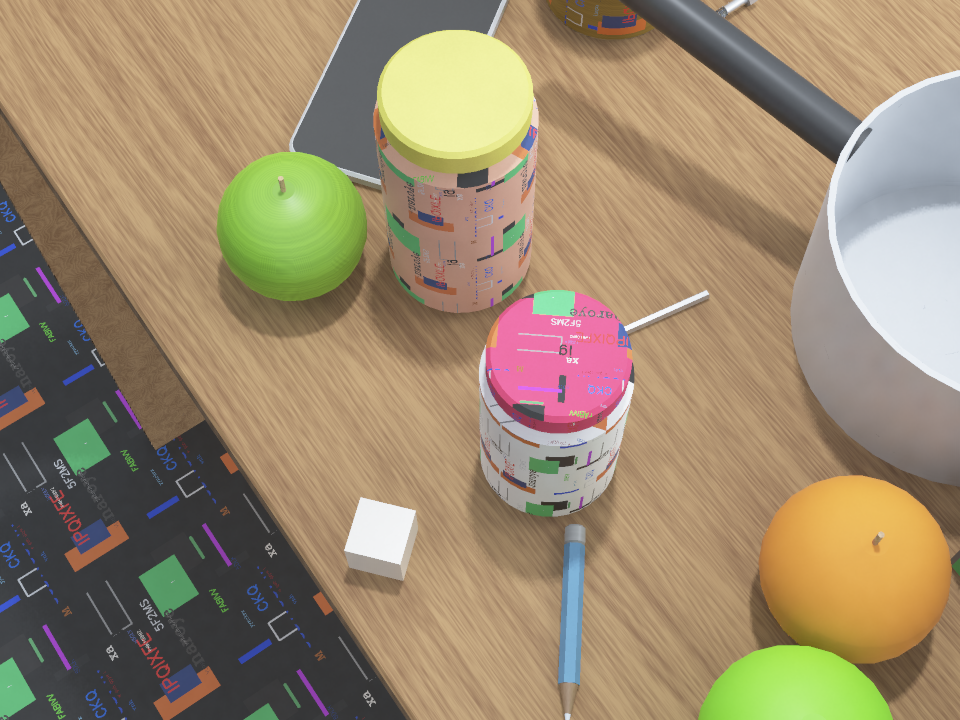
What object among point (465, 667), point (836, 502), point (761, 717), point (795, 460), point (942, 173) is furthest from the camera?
point (942, 173)

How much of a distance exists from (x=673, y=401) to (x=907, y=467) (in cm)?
11.1

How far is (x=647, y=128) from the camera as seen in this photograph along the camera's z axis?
29.22 inches

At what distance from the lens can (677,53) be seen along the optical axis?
2.502 feet

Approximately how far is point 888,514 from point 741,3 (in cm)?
32.0

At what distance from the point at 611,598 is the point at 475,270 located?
0.528 feet

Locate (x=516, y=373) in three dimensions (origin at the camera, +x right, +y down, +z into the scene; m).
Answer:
(0.014, 0.005, 0.559)

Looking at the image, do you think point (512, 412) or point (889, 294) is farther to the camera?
point (889, 294)

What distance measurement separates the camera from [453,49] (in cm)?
59.3

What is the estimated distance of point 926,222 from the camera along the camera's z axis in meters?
0.71

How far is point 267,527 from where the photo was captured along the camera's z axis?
156.1cm

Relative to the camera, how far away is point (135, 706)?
4.852 feet

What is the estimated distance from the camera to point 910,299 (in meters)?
0.69

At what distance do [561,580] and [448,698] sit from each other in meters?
0.07

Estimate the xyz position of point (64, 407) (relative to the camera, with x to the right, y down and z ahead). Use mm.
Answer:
(-474, 54, 1623)

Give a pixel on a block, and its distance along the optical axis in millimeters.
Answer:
[381, 539], 622 millimeters

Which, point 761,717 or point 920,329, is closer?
point 761,717

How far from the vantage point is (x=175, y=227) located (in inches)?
28.27
